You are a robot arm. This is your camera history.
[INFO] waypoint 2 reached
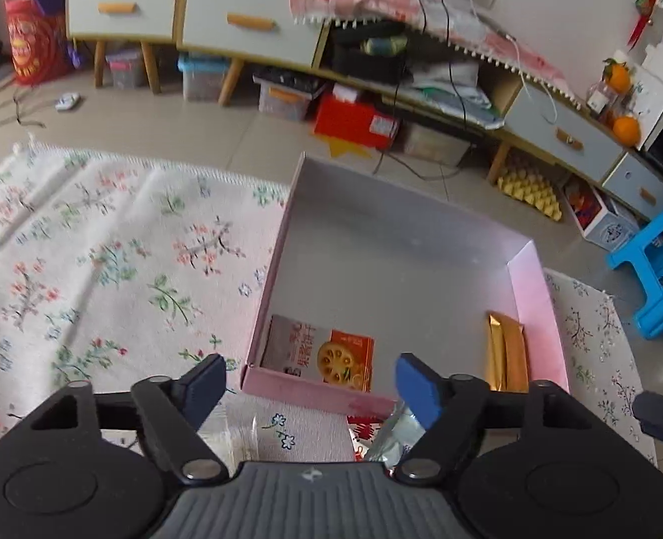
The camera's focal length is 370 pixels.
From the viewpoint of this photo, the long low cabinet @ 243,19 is 29.0 inches away.
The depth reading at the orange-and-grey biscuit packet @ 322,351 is 9.2 inches.
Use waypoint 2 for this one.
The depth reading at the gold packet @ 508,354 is 11.2 inches.
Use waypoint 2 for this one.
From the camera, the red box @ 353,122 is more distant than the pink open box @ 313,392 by 30.1 inches.
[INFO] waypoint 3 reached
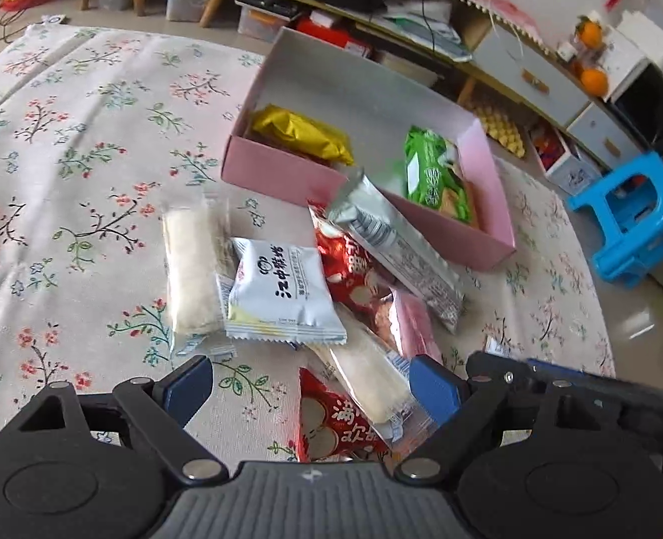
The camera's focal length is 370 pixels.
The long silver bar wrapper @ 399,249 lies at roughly 9.1 inches from the camera.
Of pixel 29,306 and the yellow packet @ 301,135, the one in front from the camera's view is pixel 29,306.
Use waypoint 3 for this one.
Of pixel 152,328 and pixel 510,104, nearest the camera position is pixel 152,328.
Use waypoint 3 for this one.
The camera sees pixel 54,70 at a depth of 9.5 inches.
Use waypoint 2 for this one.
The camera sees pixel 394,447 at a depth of 6.9 inches.
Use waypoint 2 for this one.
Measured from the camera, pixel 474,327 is 12.1 inches away.
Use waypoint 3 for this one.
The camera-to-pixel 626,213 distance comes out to 48.1 inches.
